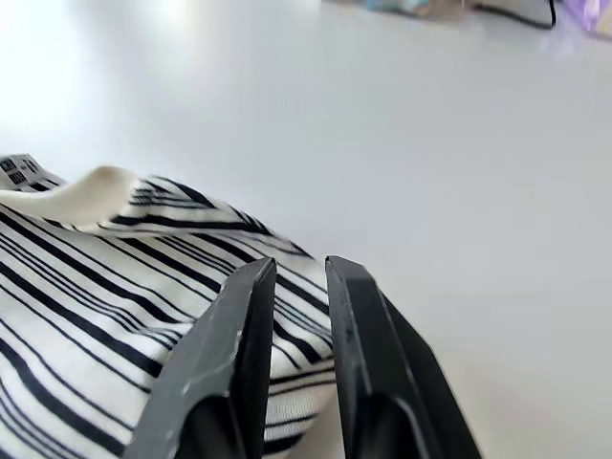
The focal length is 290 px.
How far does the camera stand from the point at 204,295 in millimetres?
142

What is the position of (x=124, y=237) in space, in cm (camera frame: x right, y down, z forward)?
(-9.4, -0.5, 15.3)

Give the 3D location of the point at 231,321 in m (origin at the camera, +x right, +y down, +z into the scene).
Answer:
(-0.016, 0.017, 0.065)

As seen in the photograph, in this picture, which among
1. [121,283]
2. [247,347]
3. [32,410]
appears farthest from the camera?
[121,283]

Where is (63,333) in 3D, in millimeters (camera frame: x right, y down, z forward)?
(-100, 36, 121)

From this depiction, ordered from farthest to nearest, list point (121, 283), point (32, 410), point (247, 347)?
1. point (121, 283)
2. point (32, 410)
3. point (247, 347)

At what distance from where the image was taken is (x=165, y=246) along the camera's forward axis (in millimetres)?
153

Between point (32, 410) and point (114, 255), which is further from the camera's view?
point (114, 255)

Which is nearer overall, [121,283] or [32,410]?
[32,410]

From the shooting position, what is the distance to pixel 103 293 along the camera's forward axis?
0.133 metres

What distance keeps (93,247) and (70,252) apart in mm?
11

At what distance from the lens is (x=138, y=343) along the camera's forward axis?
0.388 feet

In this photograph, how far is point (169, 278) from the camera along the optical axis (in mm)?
147

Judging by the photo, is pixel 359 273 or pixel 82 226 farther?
pixel 82 226

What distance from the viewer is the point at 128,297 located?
13.8 centimetres

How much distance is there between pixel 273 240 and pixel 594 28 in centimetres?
49.3

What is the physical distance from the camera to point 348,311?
68 millimetres

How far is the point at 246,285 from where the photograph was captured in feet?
0.252

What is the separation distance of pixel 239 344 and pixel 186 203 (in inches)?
4.48

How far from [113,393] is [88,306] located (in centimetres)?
4.5

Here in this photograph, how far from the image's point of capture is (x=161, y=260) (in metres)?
0.150

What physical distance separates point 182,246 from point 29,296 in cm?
6.8

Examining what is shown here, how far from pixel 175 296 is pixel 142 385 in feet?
0.142
